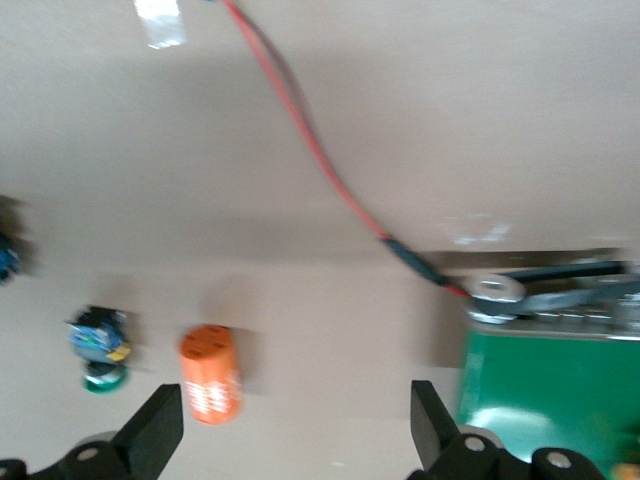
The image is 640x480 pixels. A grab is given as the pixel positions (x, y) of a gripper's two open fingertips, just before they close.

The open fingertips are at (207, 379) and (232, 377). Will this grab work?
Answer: No

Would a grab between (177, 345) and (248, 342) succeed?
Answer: Yes

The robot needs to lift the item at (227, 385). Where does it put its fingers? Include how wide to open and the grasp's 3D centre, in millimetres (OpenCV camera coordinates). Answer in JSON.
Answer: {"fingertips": [[177, 367], [261, 371]], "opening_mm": 82, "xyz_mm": [-97, 115, 356]}

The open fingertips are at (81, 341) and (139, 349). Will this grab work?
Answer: Yes

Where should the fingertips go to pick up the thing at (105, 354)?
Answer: [[79, 361], [148, 352]]

